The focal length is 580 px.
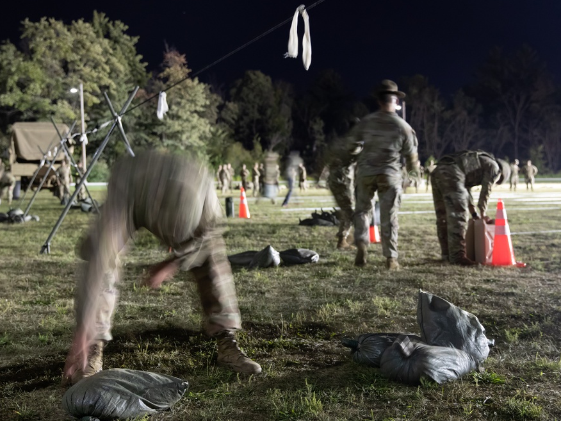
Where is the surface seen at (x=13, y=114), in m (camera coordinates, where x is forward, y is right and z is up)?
(52.82, -24.44, 8.78)

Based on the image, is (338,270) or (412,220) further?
(412,220)

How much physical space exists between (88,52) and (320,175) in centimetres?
4110

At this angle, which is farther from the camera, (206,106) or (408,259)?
(206,106)

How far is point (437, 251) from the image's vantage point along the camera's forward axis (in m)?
8.56

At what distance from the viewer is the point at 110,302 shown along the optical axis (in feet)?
10.4

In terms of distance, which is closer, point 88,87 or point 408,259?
point 408,259

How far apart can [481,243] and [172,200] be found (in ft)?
16.9

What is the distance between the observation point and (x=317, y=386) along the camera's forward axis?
127 inches

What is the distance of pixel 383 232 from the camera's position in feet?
22.9

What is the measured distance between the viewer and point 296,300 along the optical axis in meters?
5.45

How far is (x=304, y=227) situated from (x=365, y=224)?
4654 millimetres

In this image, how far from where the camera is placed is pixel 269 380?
3.33m

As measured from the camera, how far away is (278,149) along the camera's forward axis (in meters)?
62.8

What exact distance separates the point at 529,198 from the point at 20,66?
36.9 metres

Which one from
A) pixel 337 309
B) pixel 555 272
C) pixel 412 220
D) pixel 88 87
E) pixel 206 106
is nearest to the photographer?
pixel 337 309

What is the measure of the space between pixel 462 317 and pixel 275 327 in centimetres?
150

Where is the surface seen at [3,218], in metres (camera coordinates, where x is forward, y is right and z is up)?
(13.27, -6.37, -0.19)

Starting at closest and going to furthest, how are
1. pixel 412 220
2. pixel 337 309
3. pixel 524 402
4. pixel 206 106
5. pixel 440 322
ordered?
pixel 524 402 → pixel 440 322 → pixel 337 309 → pixel 412 220 → pixel 206 106

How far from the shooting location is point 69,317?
15.9 ft

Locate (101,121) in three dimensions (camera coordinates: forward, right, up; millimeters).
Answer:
(45446, -14062, 6991)

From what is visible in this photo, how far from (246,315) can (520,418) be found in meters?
2.58

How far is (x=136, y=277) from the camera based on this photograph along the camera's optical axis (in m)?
6.70
